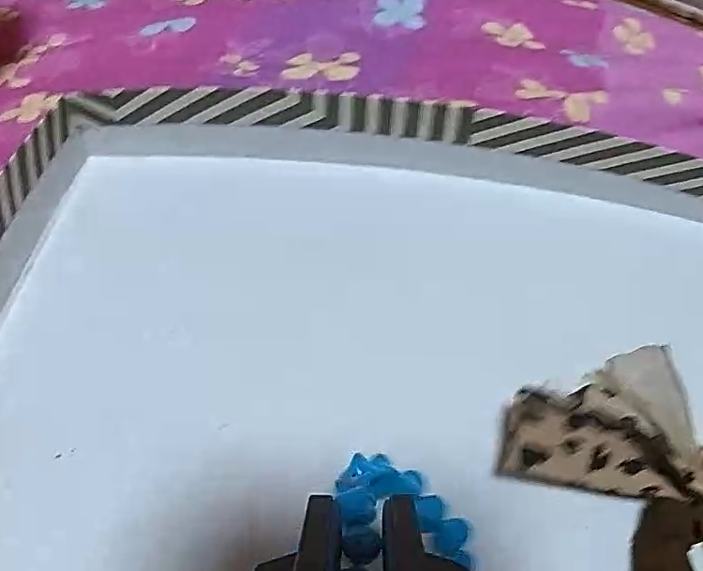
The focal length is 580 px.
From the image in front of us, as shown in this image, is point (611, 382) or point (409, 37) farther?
point (409, 37)

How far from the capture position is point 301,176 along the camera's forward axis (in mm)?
243

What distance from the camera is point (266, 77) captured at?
320 mm

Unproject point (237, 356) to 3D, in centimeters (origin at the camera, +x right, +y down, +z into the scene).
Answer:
(-3.7, 2.3, 18.4)

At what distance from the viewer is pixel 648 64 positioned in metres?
0.38

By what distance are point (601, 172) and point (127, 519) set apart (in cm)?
23.1

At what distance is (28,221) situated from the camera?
0.21m

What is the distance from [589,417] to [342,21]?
1.075 ft

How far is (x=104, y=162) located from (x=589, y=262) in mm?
217

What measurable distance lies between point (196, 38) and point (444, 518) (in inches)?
13.27

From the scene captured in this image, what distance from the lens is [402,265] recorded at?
21.4 cm

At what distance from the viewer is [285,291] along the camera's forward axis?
0.664 ft

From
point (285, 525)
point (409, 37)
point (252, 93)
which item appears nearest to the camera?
point (285, 525)

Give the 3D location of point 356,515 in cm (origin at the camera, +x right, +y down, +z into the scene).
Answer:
(0.1, 5.7, 13.6)

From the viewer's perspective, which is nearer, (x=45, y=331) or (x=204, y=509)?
(x=204, y=509)

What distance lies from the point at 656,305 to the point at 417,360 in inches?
4.17

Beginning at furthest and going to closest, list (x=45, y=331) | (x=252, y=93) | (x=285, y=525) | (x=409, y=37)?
1. (x=409, y=37)
2. (x=252, y=93)
3. (x=45, y=331)
4. (x=285, y=525)

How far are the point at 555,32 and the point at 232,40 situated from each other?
24.3cm

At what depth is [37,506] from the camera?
0.476ft

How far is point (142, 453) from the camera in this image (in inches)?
6.28

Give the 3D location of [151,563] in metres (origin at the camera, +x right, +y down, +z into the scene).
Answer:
(-0.056, 0.074, 0.138)

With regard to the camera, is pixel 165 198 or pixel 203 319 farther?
pixel 165 198

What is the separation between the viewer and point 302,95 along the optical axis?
227 millimetres
